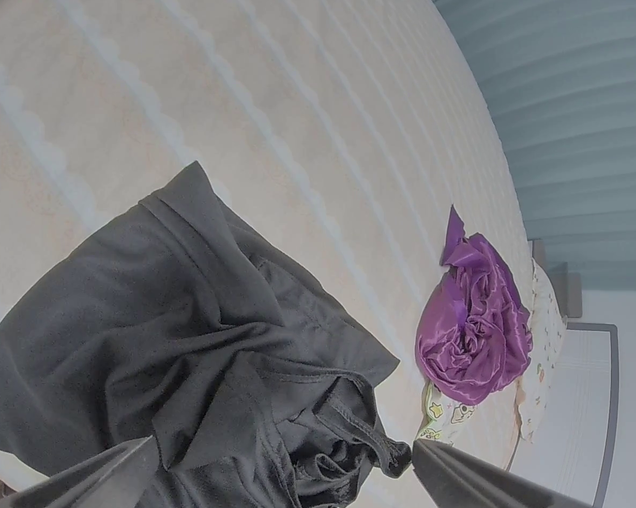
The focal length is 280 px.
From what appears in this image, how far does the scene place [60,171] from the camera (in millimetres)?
122

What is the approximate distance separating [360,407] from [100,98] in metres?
0.289

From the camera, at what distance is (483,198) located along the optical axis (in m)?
0.656

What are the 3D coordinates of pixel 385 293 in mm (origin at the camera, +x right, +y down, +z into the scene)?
(78, 44, 314)

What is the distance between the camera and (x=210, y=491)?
0.403 feet

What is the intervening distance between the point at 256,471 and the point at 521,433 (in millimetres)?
1320

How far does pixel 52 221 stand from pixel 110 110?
0.270ft

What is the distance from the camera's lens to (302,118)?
260mm

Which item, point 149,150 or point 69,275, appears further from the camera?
point 149,150

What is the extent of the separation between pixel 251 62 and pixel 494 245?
0.699 metres

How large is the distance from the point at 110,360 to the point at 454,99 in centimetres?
82.2

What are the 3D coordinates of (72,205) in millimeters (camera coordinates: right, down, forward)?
(-139, -35, 125)

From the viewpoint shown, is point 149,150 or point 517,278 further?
point 517,278

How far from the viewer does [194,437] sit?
0.363 ft

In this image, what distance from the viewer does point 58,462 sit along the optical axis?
80 millimetres

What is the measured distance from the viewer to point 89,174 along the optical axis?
13.4 centimetres

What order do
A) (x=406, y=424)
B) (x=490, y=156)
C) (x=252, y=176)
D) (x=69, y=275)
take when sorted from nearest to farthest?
(x=69, y=275)
(x=252, y=176)
(x=406, y=424)
(x=490, y=156)

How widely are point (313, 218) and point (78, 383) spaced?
213 millimetres

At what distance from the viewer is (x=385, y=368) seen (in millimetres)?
262

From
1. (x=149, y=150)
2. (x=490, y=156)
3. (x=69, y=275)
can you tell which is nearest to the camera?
(x=69, y=275)

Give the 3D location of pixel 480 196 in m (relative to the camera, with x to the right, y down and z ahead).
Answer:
(0.390, -0.149, 0.636)

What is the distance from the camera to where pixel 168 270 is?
0.132 metres

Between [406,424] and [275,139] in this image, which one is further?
[406,424]
